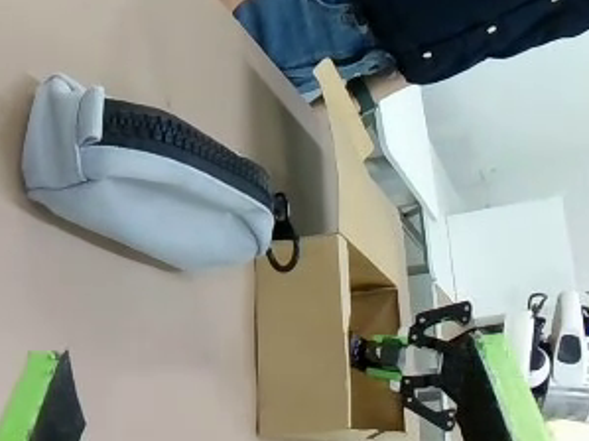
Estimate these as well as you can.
What is the depth value of the point at (560, 205)?

The depth is 243.5 cm.

What is the depth value of the point at (446, 294)?

The depth is 237.7 cm.

What is the depth value of the point at (580, 392)?

The depth is 64.3 cm.

What is the depth value of the point at (420, 152)?

The depth is 178.9 cm.

What is the depth value of the point at (186, 349)?

The depth is 53.4 cm.

What is the depth value of the point at (355, 294)?

The depth is 88.2 cm.

If you stretched a string from the point at (580, 392) straight to the point at (186, 349), how long would it be?

roughly 38.1 cm

distance from the point at (446, 294) to the point at (420, 152)?

Approximately 74.9 cm.

